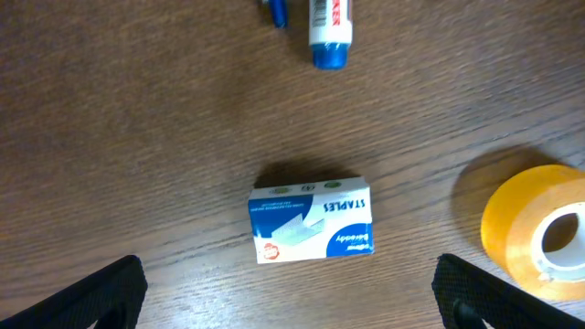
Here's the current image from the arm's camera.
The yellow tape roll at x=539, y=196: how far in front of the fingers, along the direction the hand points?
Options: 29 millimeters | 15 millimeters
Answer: 29 millimeters
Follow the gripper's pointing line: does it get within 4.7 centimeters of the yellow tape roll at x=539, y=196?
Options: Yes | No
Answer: No
